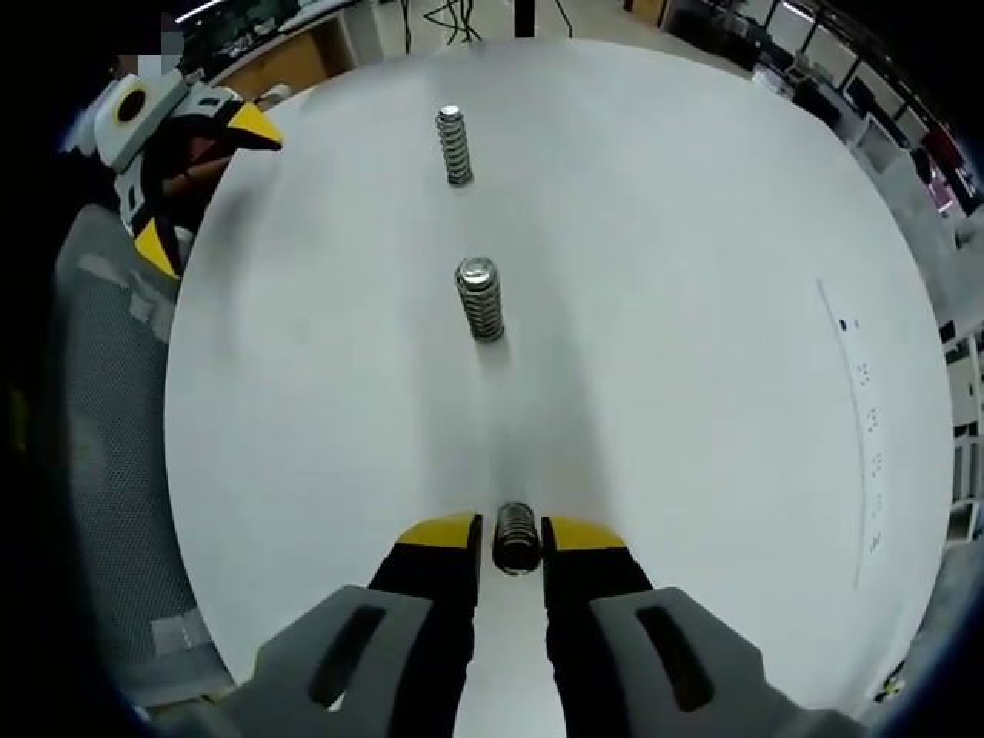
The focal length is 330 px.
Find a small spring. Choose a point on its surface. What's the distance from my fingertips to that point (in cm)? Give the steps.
Where the fingertips would meet: pixel (514, 524), depth ≈ 12.5 cm
Small spring: pixel (477, 275), depth ≈ 10.6 cm
Ahead = object depth - fingertip depth = 10.6 - 12.5 = -1.9 cm
Right of the fingertips ≈ -1.3 cm
Down from the fingertips ≈ -9.6 cm
Straight-line distance = sqrt(ahead^2 + right^2 + down^2) = sqrt((-1.9)^2 + (-1.3)^2 + (-9.6)^2) = 9.9 cm
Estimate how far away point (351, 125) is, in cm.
21.6
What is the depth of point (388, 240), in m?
0.178
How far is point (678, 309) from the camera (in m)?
0.165
